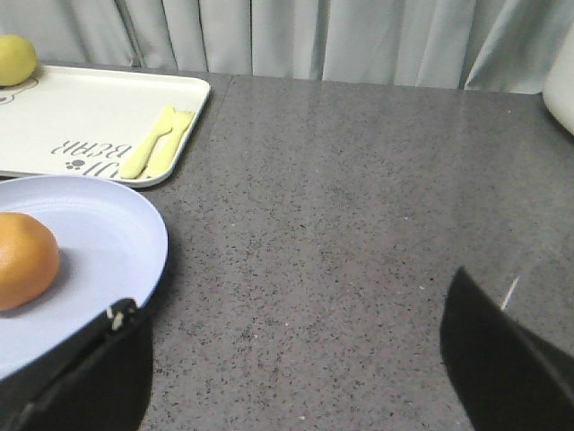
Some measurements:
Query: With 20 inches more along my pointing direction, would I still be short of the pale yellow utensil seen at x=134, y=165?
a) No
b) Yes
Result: a)
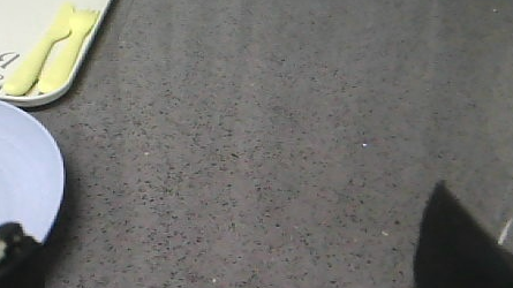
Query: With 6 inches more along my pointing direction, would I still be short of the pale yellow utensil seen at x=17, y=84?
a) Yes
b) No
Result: a)
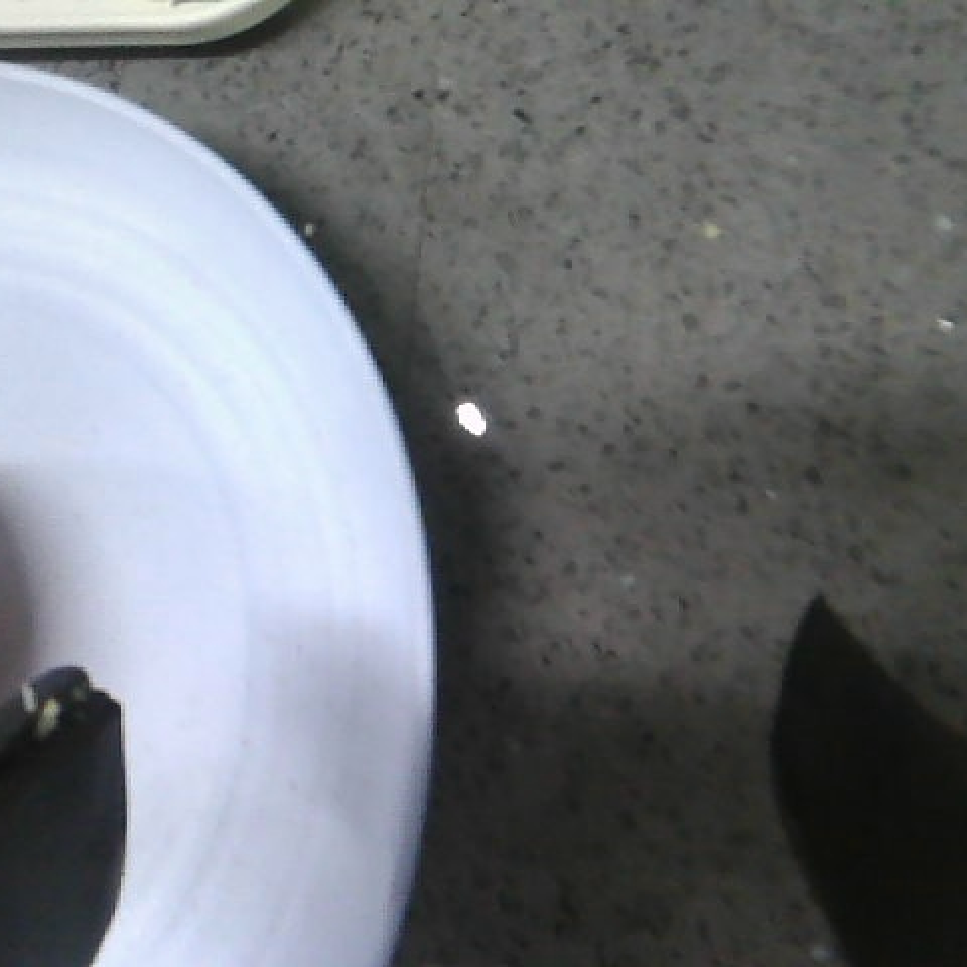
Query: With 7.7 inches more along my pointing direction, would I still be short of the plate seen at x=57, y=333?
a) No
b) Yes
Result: a)
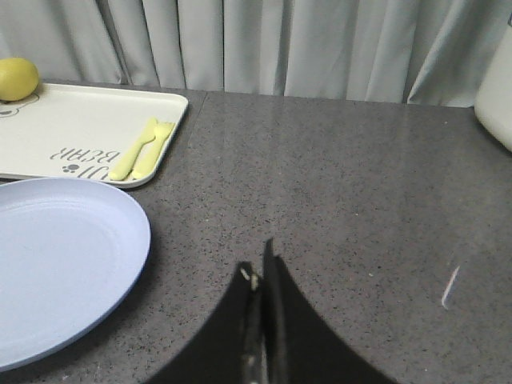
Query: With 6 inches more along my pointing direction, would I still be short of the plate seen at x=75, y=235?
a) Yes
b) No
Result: a)
